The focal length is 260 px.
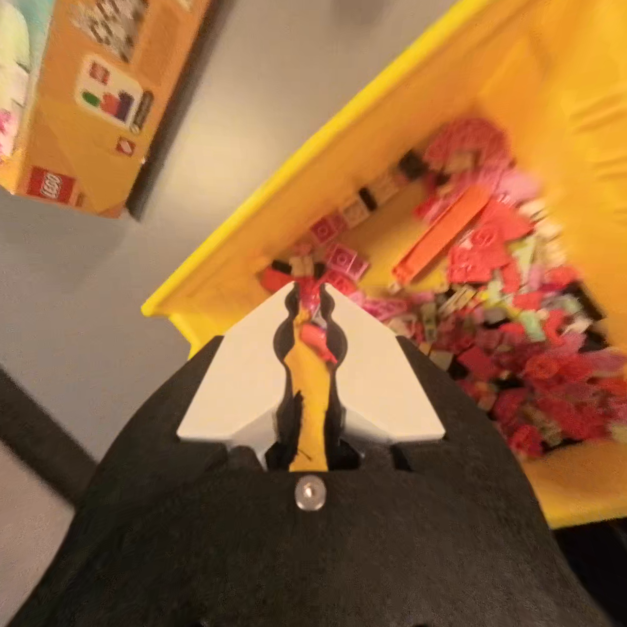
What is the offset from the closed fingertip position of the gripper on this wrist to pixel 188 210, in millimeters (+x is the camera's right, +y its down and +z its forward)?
(-102, -69, 63)

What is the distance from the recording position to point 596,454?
0.654 ft

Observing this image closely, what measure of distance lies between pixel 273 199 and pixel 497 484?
11.1 centimetres

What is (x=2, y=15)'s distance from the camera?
13.1 centimetres

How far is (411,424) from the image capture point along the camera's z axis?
6.7 centimetres

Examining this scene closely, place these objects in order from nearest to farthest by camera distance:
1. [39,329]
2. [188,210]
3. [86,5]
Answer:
[86,5]
[188,210]
[39,329]

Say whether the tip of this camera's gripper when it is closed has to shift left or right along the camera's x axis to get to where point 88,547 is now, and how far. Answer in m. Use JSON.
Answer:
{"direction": "left", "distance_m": 0.040}

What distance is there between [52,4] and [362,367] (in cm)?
21.9

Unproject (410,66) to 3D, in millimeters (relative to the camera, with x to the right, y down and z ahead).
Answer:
(29, -74, 79)

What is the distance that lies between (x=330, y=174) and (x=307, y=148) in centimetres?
3.0

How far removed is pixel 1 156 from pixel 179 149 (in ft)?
0.33

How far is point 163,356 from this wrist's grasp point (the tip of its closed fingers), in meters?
0.21

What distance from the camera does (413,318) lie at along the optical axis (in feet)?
0.65

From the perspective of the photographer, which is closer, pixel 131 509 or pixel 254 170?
pixel 131 509

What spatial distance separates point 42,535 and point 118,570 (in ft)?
8.97

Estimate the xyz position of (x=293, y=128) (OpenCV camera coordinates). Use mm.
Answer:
(-14, -127, 180)

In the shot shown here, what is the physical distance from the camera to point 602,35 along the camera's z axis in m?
0.09

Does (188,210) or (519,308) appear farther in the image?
(188,210)

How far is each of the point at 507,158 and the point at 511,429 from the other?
204mm

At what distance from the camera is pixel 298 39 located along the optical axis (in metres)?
0.16

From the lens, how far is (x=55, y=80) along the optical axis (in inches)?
5.58

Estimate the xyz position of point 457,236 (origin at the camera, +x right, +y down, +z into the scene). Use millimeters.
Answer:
(94, -50, 172)

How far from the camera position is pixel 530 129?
0.13 m

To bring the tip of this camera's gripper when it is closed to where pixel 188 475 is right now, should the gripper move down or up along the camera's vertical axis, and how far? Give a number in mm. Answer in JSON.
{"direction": "down", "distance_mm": 50}

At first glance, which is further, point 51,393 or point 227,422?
point 51,393

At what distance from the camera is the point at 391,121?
10.7 centimetres

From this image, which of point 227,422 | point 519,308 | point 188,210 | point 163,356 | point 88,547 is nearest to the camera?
point 88,547
